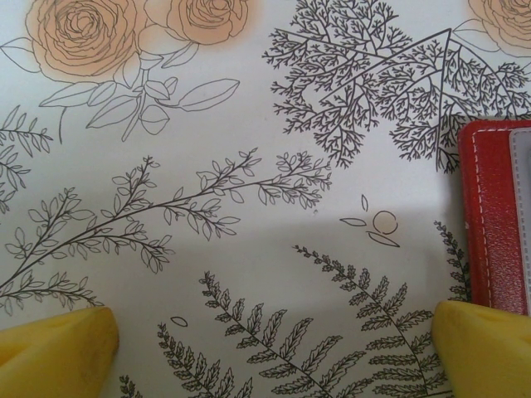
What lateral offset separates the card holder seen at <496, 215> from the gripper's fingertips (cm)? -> right by 6.2cm
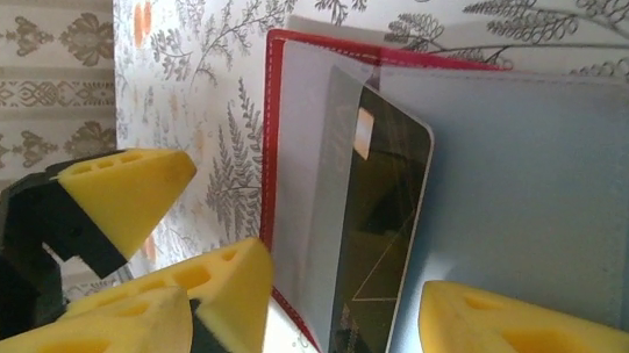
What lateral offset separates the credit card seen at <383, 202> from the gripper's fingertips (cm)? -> right by 2.0cm
